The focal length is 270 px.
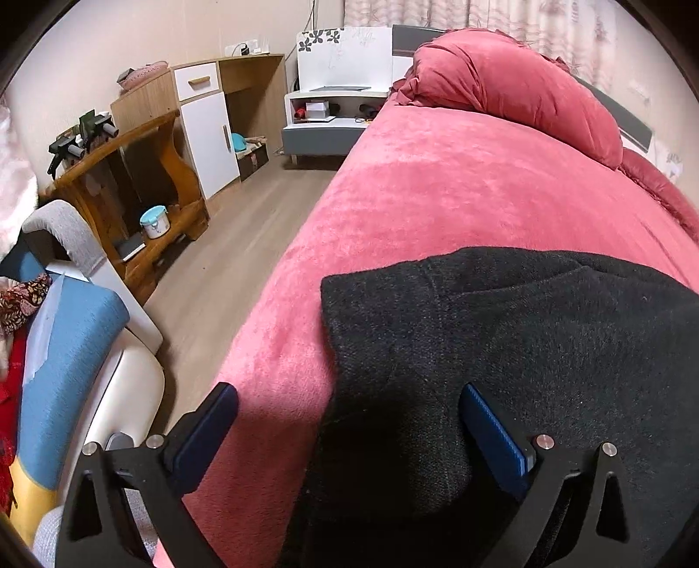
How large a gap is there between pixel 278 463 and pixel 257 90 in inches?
77.13

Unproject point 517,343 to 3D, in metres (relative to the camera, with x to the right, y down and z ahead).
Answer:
(0.080, 0.019, 0.107)

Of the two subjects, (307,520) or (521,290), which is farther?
(521,290)

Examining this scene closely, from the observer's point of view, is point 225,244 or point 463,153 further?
point 225,244

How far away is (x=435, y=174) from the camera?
0.23 meters

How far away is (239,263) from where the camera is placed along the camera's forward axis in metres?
0.85

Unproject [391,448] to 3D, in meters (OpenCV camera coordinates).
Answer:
(0.017, 0.055, 0.090)

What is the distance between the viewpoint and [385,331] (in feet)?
0.39

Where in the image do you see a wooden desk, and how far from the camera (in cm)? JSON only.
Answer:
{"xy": [218, 109], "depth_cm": 85.4}

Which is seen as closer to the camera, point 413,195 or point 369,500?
point 369,500

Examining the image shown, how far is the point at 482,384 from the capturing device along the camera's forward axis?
3.66 inches

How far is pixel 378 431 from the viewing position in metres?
0.09

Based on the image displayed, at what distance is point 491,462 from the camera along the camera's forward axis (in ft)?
0.23

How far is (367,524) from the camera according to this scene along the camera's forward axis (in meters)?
0.07

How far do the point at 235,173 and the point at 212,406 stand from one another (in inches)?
53.63

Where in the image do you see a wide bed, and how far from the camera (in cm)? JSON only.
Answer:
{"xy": [459, 205], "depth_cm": 19.4}

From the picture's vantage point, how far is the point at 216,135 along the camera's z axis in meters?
0.92

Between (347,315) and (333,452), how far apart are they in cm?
6.1

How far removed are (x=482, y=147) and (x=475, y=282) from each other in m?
0.31
